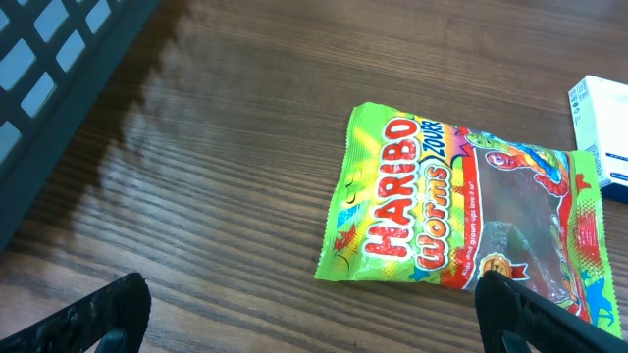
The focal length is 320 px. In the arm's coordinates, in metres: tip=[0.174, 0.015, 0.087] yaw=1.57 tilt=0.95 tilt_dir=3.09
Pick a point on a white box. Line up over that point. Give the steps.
White box: pixel (599, 97)
Spot straight below the gripper: (298, 316)
Gap right in the picture ≈ 0.239 m
Gap up in the picture ≈ 0.166 m
Picture right, in the arm's axes = (cos(yaw), sin(yaw)) = (cos(1.57), sin(1.57)) = (0.001, 1.000)
Picture up, in the arm's axes = (-sin(yaw), cos(yaw)) = (-1.000, 0.001)
Move = gap right × picture right + gap up × picture up = 0.239 × (0.001, 1.000) + 0.166 × (-1.000, 0.001) = (-0.166, 0.239) m
Goal = tip + move = (0.174, 0.015) + (-0.166, 0.239) = (0.008, 0.254) m
Distance to move = √((-0.166)² + 0.239²) = 0.291 m
Already lined up (within 0.02 m)? 0.291 ≥ 0.02, so no
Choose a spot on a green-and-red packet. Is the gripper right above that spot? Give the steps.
Green-and-red packet: pixel (461, 202)
Spot straight below the gripper: (298, 316)
Gap right in the picture ≈ 0.091 m
Gap up in the picture ≈ 0.060 m
Picture right, in the arm's axes = (cos(yaw), sin(yaw)) = (cos(1.57), sin(1.57)) = (0.001, 1.000)
Picture up, in the arm's axes = (-sin(yaw), cos(yaw)) = (-1.000, 0.001)
Move = gap right × picture right + gap up × picture up = 0.091 × (0.001, 1.000) + 0.060 × (-1.000, 0.001) = (-0.060, 0.091) m
Goal = tip + move = (0.174, 0.015) + (-0.060, 0.091) = (0.114, 0.106) m
Distance to move = √((-0.060)² + 0.091²) = 0.109 m
Lined up (within 0.02 m)? 0.109 ≥ 0.02, so no
